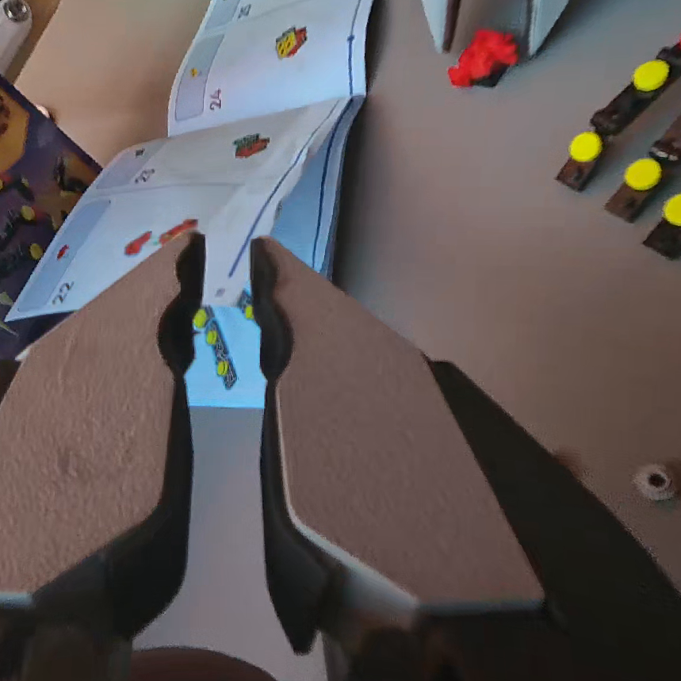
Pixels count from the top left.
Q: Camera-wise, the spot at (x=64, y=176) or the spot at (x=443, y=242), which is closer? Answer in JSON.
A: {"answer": "spot at (x=443, y=242)"}
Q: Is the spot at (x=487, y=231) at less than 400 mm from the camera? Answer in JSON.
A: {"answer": true}
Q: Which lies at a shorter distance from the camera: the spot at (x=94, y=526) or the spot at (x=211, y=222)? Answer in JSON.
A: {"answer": "spot at (x=94, y=526)"}
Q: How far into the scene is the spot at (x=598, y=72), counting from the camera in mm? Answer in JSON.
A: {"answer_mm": 222}
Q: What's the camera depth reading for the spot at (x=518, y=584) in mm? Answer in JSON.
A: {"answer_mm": 71}
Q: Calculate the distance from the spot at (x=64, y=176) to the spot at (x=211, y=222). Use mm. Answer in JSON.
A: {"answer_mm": 100}
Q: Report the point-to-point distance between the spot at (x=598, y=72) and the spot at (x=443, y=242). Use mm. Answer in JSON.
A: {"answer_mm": 75}
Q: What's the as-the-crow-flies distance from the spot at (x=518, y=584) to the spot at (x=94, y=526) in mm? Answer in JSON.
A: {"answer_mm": 45}
